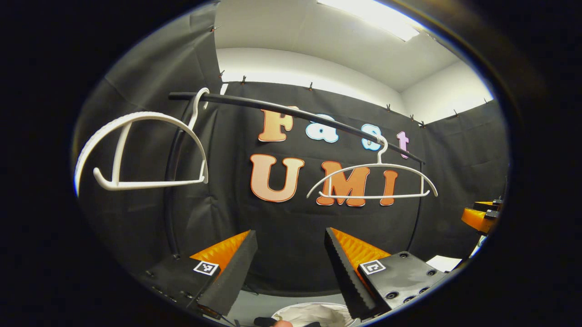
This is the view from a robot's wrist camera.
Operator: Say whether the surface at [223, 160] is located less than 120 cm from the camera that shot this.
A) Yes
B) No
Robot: A
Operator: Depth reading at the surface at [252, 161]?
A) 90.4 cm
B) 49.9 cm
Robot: A
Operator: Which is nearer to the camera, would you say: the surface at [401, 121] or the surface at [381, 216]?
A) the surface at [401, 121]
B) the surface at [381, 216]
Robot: B
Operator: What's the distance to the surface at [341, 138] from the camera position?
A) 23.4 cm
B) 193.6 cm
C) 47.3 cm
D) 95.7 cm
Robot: D
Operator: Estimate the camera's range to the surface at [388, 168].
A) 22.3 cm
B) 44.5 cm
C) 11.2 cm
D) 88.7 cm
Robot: D
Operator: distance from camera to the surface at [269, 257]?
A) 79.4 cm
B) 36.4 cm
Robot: A
